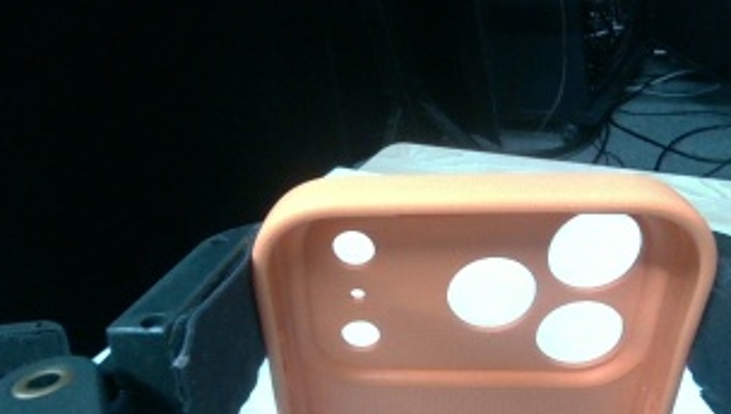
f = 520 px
* **range the spot at pixel [236, 304] to the orange phone case at pixel [486, 362]:** 4.6 centimetres.
* **camera depth of the orange phone case at pixel [486, 362]:** 9.5 centimetres.
* **depth to the spot at pixel [539, 25]:** 143.3 centimetres.
* **the spot at pixel [539, 25] to the spot at pixel [342, 304] dist:** 151.8 centimetres.
* **estimated depth of the spot at pixel [460, 104]:** 159.8 centimetres.
* **camera-to-spot at pixel [236, 304] distance:** 8.2 centimetres.
* **the spot at pixel [70, 164] to the spot at pixel [164, 46] straight line:** 30.0 centimetres.
